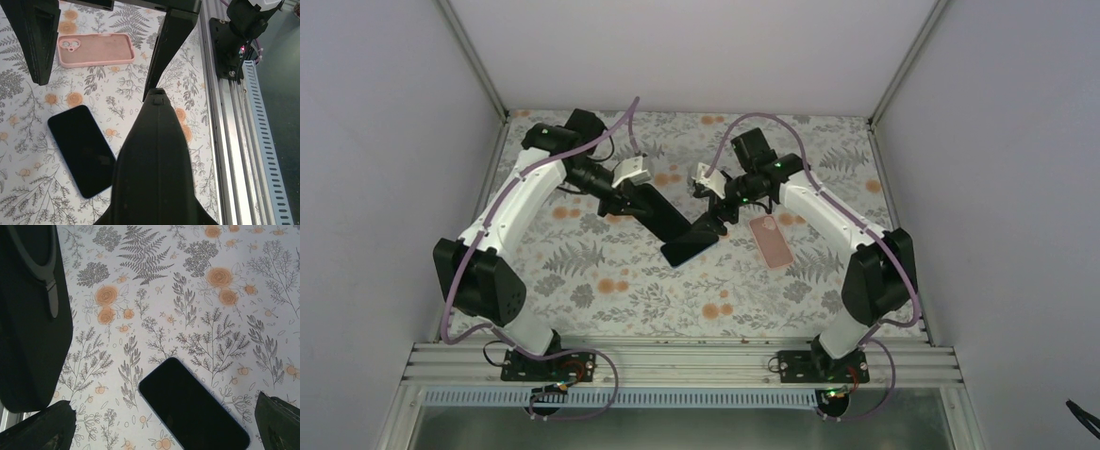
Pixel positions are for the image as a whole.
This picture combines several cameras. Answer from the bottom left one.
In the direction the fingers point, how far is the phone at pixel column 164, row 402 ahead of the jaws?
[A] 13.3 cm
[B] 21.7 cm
[A] 13.3 cm

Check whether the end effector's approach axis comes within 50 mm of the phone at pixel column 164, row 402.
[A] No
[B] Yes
[A] No

